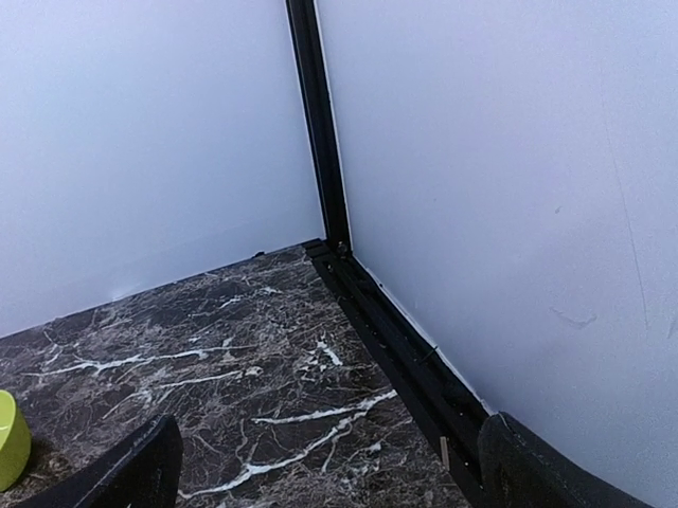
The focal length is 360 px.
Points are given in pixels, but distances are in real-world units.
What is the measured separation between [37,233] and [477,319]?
1.867ft

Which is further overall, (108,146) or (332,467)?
(108,146)

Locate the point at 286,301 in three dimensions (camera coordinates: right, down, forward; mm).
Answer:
(-48, 52, 406)

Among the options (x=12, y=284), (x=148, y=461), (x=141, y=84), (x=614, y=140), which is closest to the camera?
(x=148, y=461)

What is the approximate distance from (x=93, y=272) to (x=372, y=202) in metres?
0.417

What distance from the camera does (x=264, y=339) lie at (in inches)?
13.95

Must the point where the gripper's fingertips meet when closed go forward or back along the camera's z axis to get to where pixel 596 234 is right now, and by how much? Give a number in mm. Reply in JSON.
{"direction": "forward", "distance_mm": 53}

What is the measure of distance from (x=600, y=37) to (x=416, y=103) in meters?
0.173

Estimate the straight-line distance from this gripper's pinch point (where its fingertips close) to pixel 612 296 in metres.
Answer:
0.154

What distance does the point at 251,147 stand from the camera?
0.479 meters

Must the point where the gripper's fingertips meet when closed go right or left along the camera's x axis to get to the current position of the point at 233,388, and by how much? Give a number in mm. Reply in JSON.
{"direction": "left", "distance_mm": 85}

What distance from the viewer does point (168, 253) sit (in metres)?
0.500

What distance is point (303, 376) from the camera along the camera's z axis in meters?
0.305

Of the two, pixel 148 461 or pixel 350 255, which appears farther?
pixel 350 255

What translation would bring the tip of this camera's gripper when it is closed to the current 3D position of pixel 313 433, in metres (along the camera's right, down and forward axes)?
(-0.013, 0.083, 0.158)

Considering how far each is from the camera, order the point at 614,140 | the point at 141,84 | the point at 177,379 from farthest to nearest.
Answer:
the point at 141,84 → the point at 177,379 → the point at 614,140

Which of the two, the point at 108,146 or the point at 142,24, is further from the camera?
the point at 108,146

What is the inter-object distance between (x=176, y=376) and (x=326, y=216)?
0.317 meters

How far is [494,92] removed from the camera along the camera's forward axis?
0.187 meters

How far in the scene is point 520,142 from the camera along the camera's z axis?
0.594 feet

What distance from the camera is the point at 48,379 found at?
12.79 inches

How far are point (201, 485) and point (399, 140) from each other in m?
0.333

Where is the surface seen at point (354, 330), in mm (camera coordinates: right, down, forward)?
(24, 74, 347)

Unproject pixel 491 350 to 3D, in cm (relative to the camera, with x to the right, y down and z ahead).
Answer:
(13.1, 7.8, 26.7)

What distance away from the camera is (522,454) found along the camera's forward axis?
0.070 m

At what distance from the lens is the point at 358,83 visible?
0.363 m

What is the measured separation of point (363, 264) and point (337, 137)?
183 millimetres
